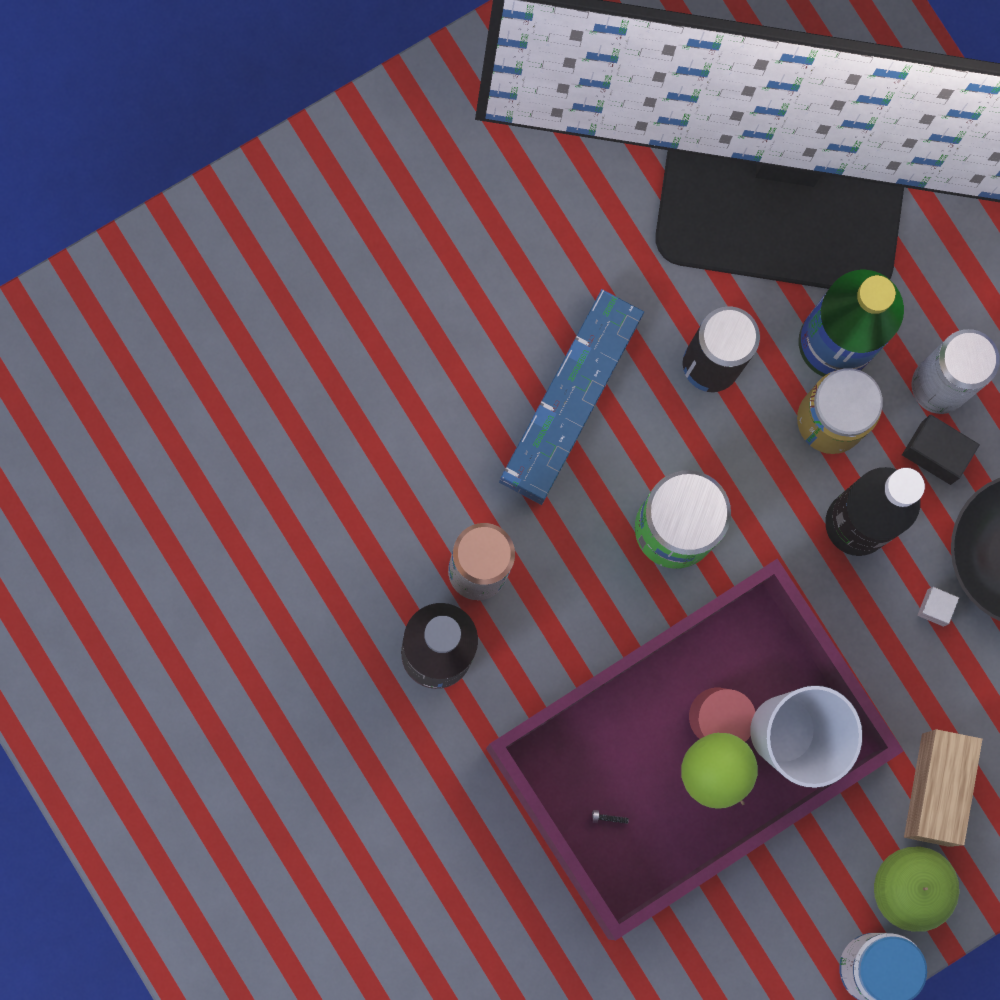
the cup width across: 0.09 m.
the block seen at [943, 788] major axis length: 0.10 m.
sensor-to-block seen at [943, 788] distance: 2.51 m.
